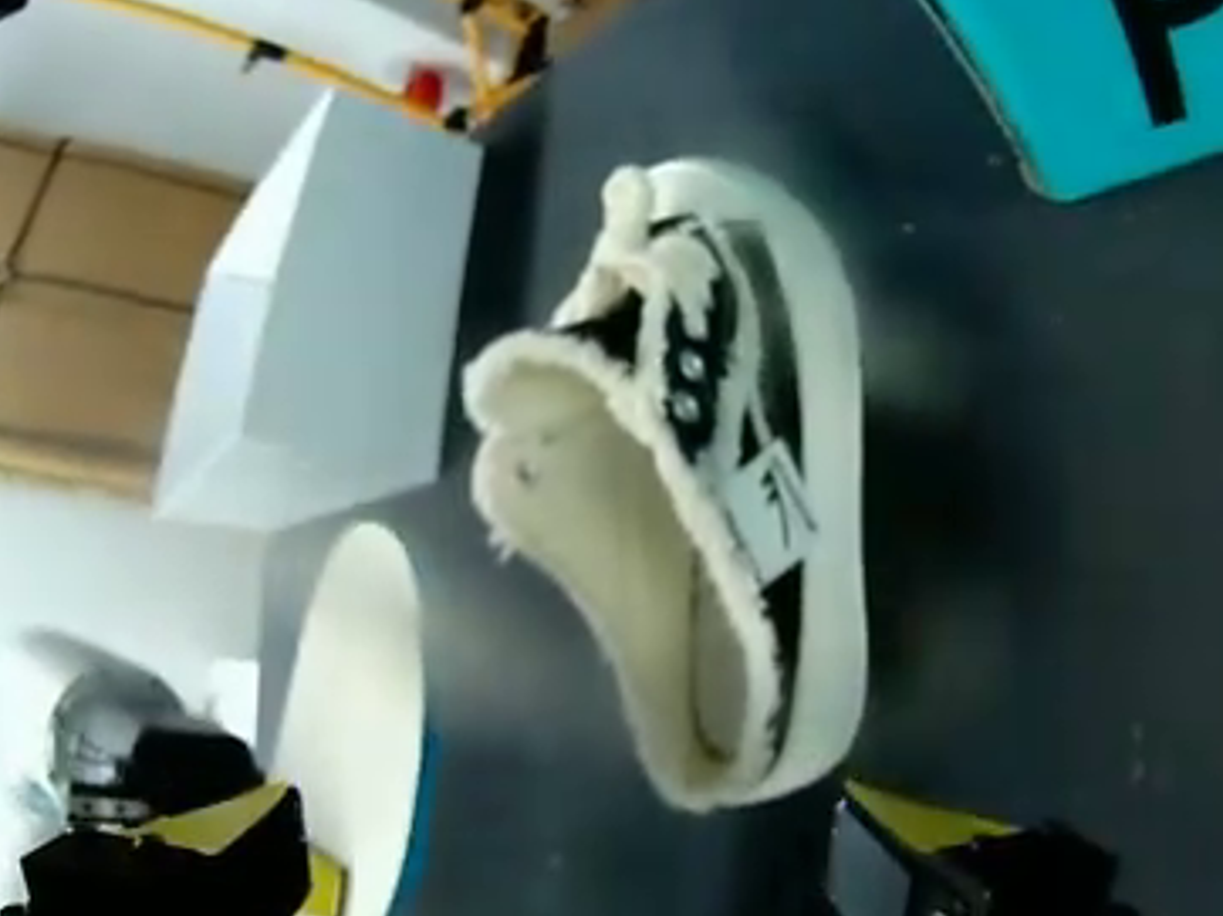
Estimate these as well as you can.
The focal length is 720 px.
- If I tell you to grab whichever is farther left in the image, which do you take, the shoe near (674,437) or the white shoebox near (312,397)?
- The white shoebox.
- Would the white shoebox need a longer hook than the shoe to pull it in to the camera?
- Yes.
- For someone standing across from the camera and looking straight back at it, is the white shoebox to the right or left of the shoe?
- Right.
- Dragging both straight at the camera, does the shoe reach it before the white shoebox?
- Yes.
